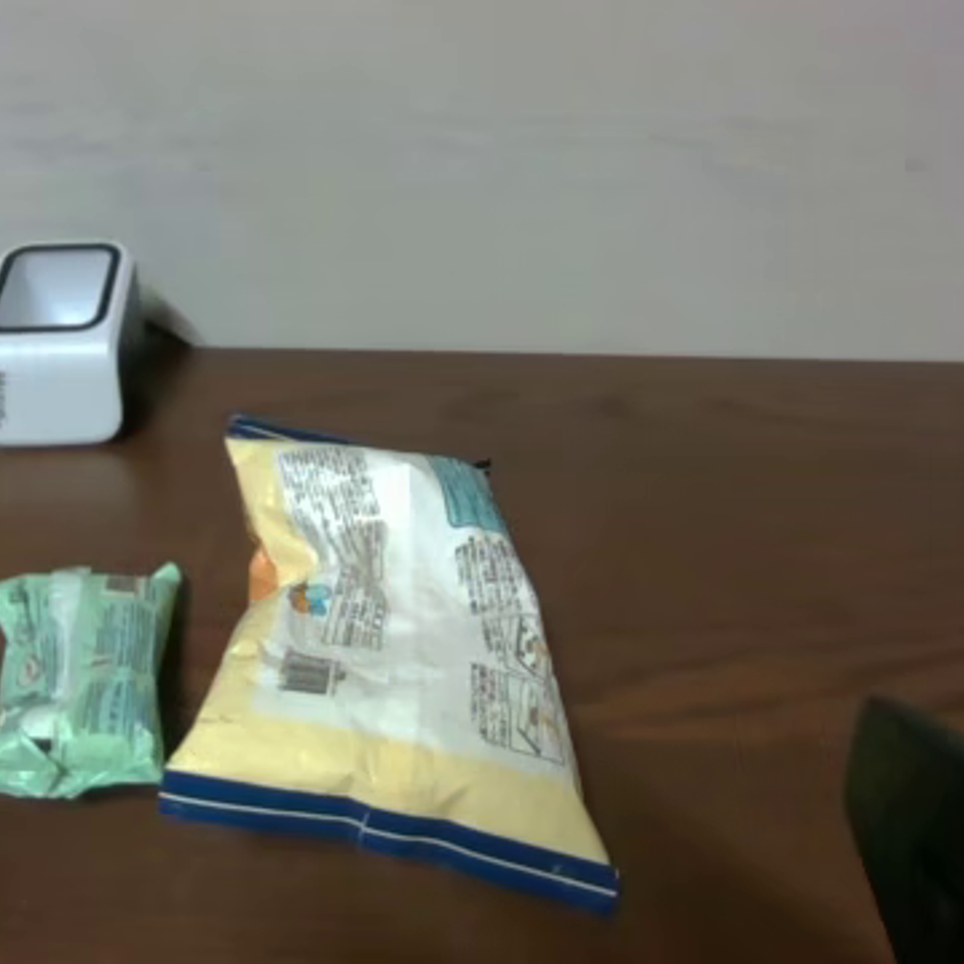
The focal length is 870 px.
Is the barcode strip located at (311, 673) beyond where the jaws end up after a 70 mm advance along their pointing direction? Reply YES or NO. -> YES.
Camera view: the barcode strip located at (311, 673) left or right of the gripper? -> Left.
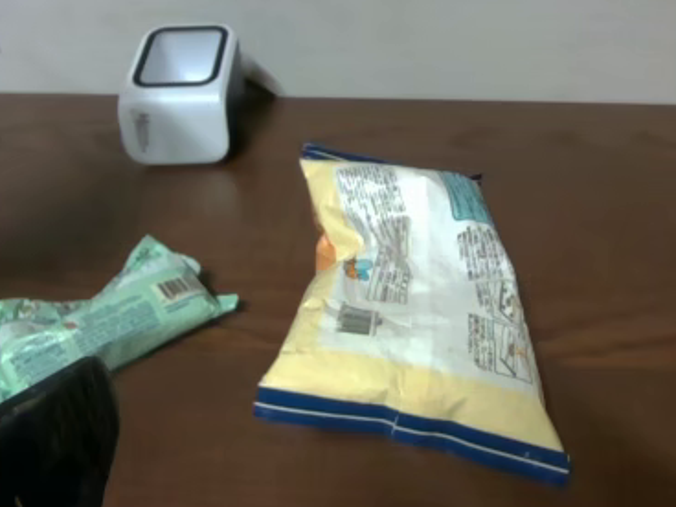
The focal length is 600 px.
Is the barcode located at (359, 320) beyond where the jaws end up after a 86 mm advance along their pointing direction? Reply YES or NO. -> YES.
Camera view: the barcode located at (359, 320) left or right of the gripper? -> Left.
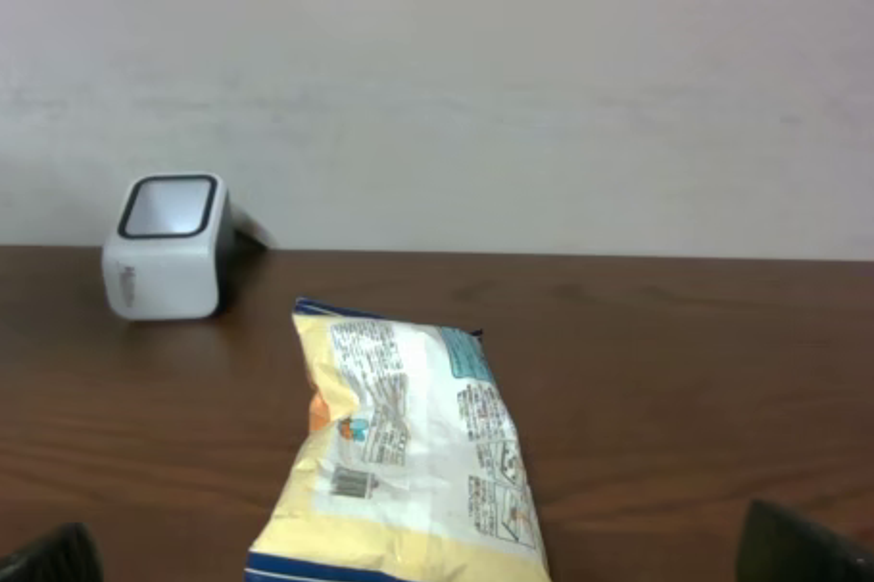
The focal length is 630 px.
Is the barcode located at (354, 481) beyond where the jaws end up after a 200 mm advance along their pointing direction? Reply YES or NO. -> NO.
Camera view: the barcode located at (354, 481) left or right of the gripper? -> Left.
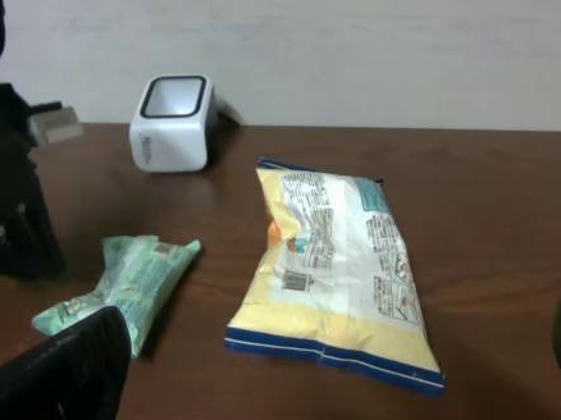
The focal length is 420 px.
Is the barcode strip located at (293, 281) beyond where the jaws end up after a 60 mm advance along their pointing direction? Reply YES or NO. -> YES.
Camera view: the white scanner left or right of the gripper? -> Left.
